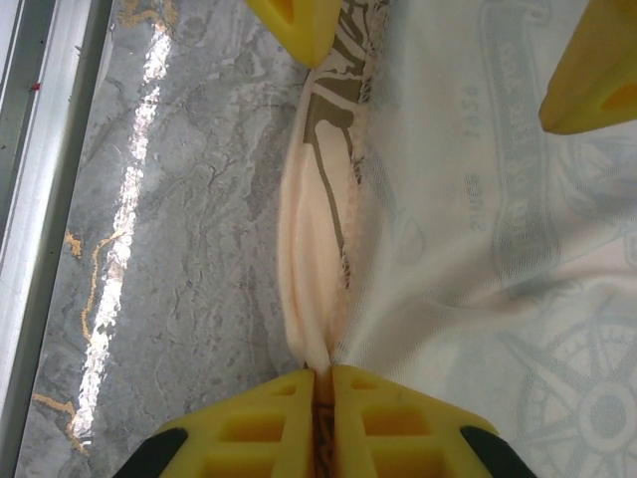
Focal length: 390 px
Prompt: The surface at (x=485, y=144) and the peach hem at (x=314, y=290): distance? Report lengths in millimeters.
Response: 77 mm

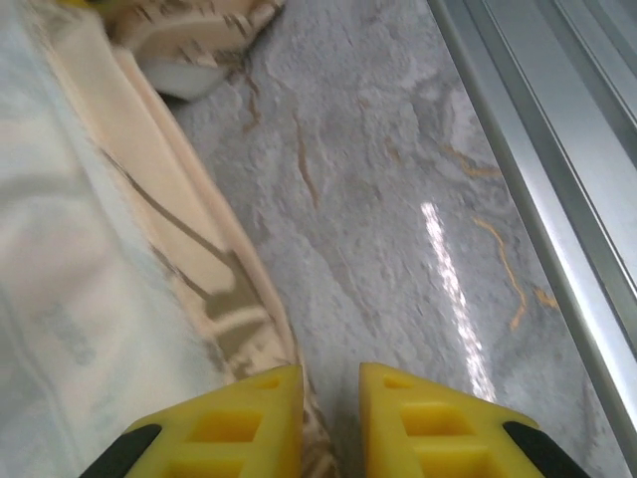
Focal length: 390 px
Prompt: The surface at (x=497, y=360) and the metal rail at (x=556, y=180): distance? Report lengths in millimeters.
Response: 65 mm

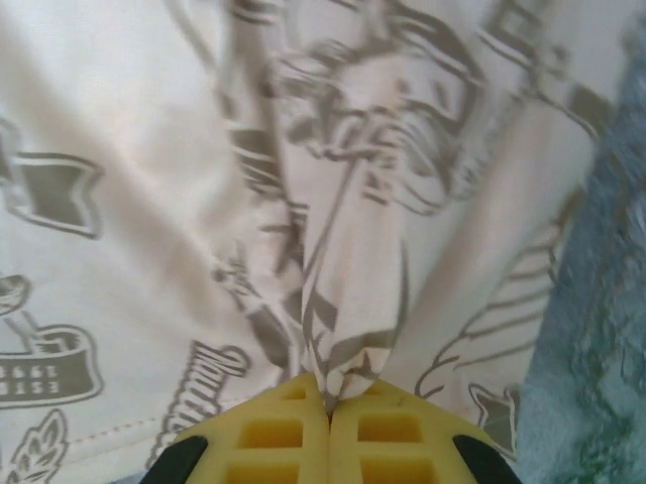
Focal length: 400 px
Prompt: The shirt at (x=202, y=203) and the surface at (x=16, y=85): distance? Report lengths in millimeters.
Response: 53 mm

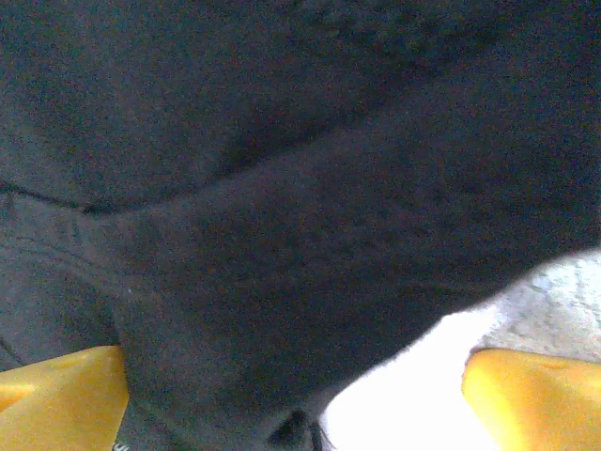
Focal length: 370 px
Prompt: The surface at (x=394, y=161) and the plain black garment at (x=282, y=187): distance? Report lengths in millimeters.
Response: 20 mm

